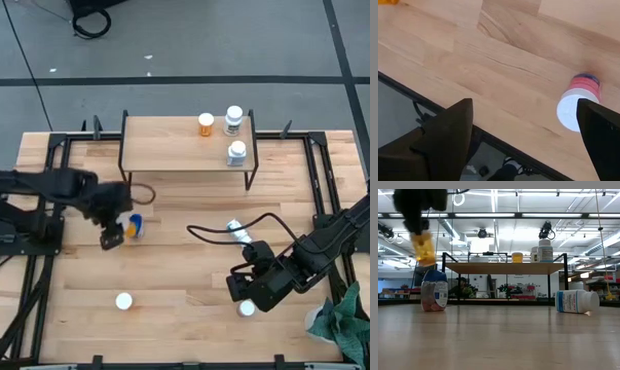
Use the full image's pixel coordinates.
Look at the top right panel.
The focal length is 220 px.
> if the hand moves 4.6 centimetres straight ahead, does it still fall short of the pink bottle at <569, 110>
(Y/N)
Y
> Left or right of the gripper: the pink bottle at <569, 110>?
right
